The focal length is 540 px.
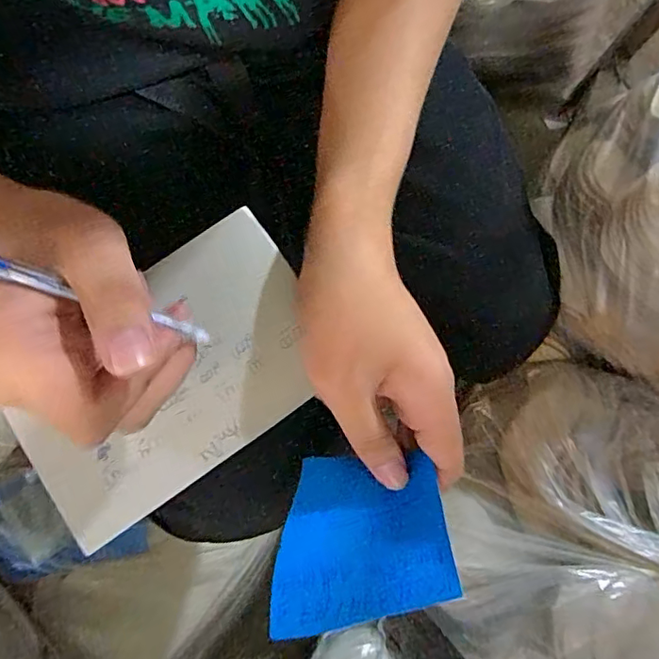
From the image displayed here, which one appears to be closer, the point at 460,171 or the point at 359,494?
the point at 359,494

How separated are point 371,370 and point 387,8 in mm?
185

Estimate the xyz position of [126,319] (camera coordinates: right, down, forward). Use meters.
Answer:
(-0.069, -0.004, 0.181)

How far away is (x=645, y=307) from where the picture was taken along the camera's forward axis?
458 mm

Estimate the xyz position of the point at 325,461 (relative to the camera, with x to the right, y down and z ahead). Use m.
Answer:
(-0.002, 0.067, 0.277)

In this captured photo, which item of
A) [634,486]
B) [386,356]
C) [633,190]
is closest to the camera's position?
[386,356]

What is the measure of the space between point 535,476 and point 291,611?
0.31 metres

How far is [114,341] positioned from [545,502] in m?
0.44

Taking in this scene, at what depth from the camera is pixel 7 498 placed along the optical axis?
0.42 meters

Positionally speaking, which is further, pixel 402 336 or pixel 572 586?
pixel 572 586

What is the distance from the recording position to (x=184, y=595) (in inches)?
18.05

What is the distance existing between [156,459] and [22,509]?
0.24m

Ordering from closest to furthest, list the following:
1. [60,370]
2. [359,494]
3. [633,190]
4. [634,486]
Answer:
[60,370], [359,494], [633,190], [634,486]

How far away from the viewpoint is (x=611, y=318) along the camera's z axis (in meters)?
0.49

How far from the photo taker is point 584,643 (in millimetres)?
423

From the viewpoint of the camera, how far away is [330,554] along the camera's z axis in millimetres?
261

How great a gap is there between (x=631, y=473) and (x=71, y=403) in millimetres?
478

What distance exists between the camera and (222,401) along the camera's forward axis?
0.26m

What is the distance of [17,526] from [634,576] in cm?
48.0

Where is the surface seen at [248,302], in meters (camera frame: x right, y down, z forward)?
(-0.041, -0.014, 0.271)

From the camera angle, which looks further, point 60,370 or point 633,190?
point 633,190

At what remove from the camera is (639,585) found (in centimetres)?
42.4

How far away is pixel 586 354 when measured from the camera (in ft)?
1.73
